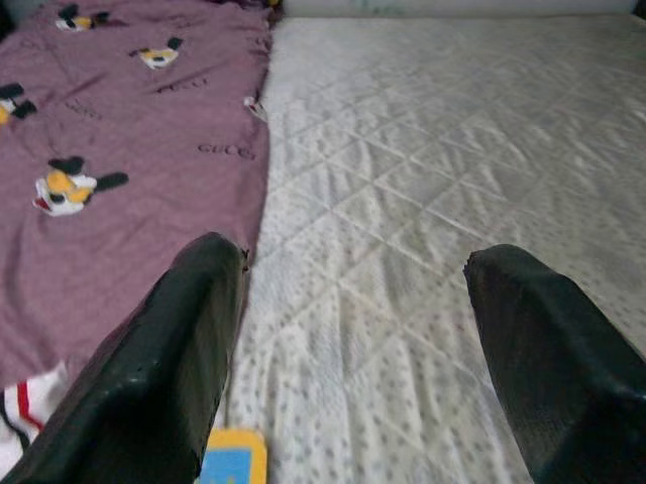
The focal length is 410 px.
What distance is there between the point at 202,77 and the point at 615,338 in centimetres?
90.6

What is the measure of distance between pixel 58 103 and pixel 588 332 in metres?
0.944

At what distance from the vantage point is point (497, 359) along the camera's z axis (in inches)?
3.48

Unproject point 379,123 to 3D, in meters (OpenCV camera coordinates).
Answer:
(0.105, -0.219, 0.788)

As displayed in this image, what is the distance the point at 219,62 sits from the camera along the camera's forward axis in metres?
0.887

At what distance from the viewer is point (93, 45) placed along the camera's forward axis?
0.938 metres

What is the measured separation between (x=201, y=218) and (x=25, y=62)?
66.6 centimetres

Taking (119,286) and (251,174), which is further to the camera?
(251,174)

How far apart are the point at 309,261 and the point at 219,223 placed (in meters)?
0.132

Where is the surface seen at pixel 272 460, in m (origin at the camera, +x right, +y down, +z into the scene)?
(-0.047, 0.202, 0.372)

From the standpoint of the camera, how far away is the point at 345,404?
0.408m

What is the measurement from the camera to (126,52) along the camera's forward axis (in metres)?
0.920

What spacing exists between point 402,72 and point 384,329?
69.5cm

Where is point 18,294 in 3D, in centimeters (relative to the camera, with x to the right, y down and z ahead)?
(-34.9, 6.5, 46.8)

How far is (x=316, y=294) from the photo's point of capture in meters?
0.502

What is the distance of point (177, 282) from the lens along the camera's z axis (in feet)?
0.241

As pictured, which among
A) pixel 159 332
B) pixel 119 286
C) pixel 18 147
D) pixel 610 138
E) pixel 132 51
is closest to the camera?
pixel 159 332

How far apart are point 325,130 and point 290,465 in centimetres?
56.8

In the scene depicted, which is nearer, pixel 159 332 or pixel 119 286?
pixel 159 332

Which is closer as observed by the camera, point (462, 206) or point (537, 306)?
point (537, 306)

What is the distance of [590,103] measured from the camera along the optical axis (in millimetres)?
868

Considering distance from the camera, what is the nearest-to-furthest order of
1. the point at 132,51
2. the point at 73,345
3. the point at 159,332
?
1. the point at 159,332
2. the point at 73,345
3. the point at 132,51

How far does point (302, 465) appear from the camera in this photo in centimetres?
36.9
